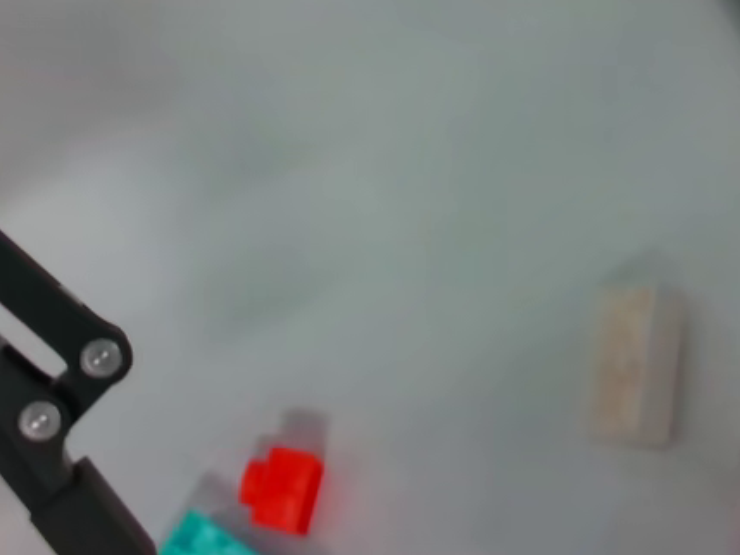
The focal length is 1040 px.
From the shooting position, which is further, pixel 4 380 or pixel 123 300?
pixel 123 300

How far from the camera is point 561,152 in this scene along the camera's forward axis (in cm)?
23.3

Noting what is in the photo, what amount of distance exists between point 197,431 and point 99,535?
9.1 centimetres

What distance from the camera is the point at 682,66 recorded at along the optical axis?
23.7cm

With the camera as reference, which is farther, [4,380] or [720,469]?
[720,469]

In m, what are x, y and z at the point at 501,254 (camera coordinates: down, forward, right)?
(-0.005, 0.228, 0.029)

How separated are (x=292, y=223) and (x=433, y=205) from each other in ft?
0.104

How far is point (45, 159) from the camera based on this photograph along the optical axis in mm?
241

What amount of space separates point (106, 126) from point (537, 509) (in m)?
0.129

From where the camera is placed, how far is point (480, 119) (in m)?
0.237

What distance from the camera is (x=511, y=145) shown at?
0.769ft

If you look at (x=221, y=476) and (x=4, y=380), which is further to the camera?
(x=221, y=476)

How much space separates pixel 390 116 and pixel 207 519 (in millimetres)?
97

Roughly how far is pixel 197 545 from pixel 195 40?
4.55 inches

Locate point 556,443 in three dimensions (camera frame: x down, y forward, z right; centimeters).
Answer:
(3.5, 21.6, 3.9)

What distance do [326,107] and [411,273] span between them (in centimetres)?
4.4

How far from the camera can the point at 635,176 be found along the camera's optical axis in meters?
0.231

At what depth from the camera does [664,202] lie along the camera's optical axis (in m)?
0.229

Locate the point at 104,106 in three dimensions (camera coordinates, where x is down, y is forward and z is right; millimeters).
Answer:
(-40, 244, -61)

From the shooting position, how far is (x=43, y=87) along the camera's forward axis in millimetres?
246

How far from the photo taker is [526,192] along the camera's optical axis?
0.231 m
